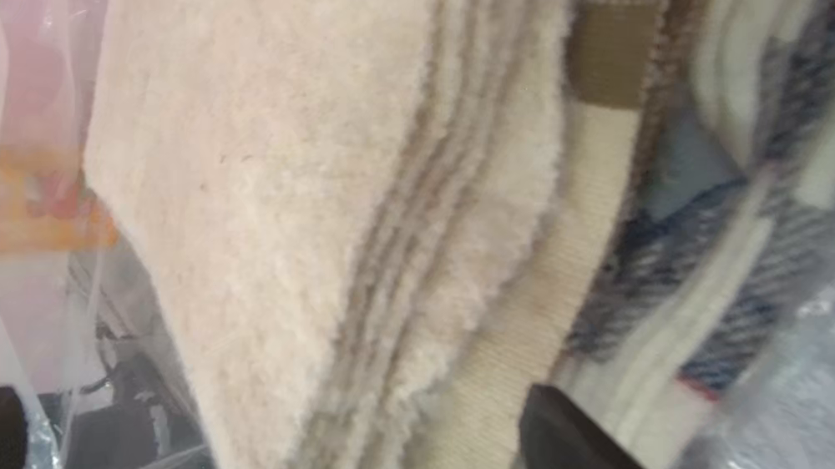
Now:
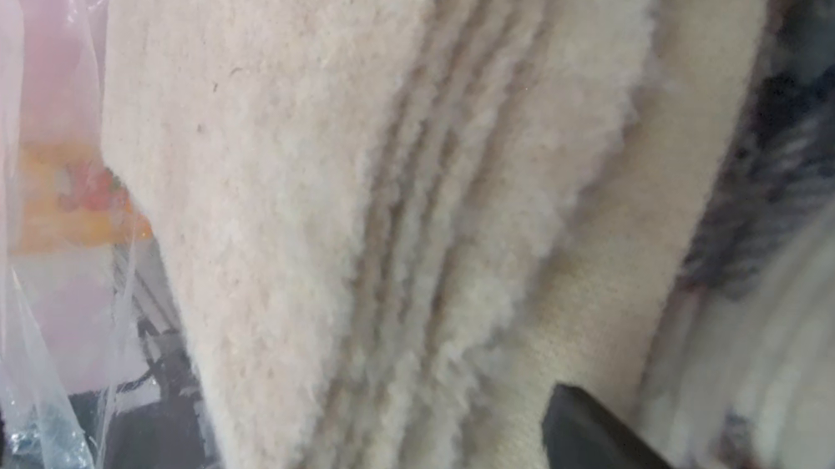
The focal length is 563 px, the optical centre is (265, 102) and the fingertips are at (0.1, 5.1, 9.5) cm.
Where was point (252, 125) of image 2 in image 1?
[256, 200]
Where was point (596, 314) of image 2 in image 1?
[504, 371]
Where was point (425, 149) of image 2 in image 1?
[394, 247]
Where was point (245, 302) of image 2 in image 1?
[242, 342]
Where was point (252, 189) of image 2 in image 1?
[253, 253]
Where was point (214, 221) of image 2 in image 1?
[213, 269]
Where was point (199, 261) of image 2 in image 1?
[196, 300]
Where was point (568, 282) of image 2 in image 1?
[487, 347]
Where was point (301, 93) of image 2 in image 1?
[302, 188]
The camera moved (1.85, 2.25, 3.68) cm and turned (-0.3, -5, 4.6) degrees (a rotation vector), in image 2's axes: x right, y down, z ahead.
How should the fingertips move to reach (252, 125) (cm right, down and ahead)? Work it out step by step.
Match in image 1: (256, 200)
Lens distortion: small, but non-square pixels can throw off triangulation
Depth by eye ~ 14.4 cm
Right of the camera = (x - centre x) * depth / focal length = (252 - 265) * 14.4 / 563 = -0.3 cm
Down from the camera = (y - centre y) * depth / focal length = (125 - 102) * 14.4 / 563 = 0.6 cm
Offset = (right, down, depth) - fingertips = (-0.3, 0.6, 14.4) - (0.1, 5.1, 9.5) = (-0.4, -4.5, 4.9) cm
Would the fingertips close on that exact spot? no
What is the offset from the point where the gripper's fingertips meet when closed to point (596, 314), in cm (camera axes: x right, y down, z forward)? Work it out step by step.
Match in image 1: (504, 371)
Lens distortion: small, but non-square pixels can throw off triangulation
Depth by eye ~ 10.6 cm
Right of the camera ~ 6.2 cm
Down from the camera ~ 3.7 cm
Offset = (right, down, depth) - fingertips = (6.2, 3.7, 10.6) - (0.1, 5.1, 9.5) = (6.1, -1.4, 1.1) cm
Would the fingertips close on that exact spot? no
